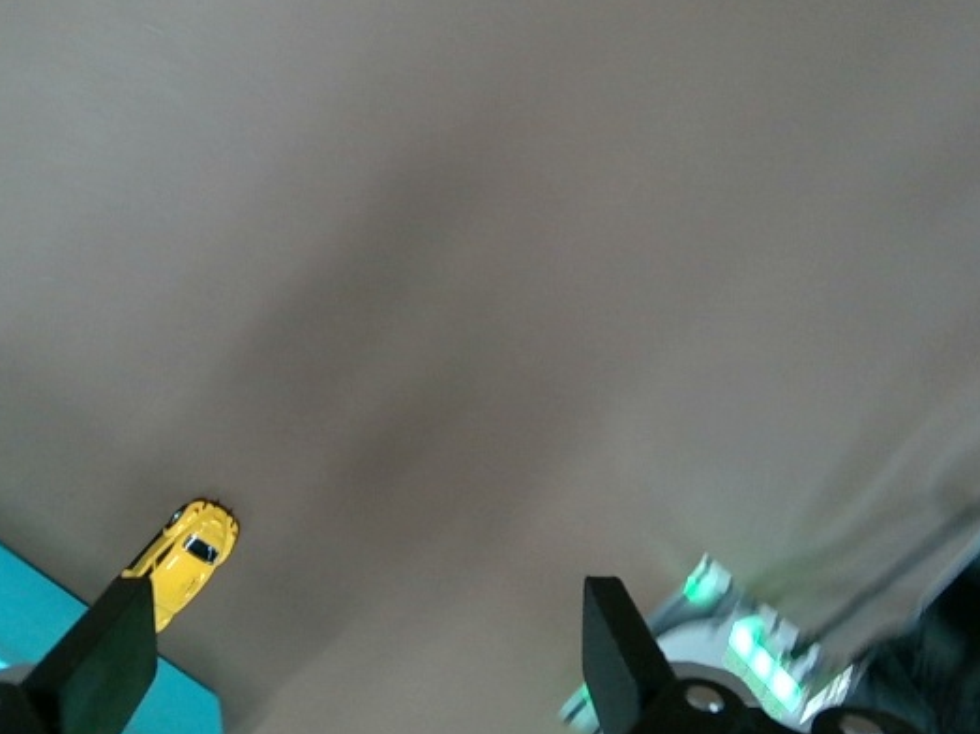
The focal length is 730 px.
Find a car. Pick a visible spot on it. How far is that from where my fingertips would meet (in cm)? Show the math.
Where the fingertips would meet: pixel (370, 589), depth ≈ 16.4 cm
Car: pixel (195, 542), depth ≈ 49.7 cm
Forward = object depth - fingertip depth = 49.7 - 16.4 = 33.3 cm
Right of the fingertips ≈ -14.1 cm
Down from the fingertips ≈ 9.4 cm
Distance = sqrt(forward^2 + right^2 + down^2) = sqrt(33.3^2 + (-14.1)^2 + 9.4^2) = 37.4 cm
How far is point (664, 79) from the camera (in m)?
0.513
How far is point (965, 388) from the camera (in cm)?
66.2
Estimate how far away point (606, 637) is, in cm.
12.9
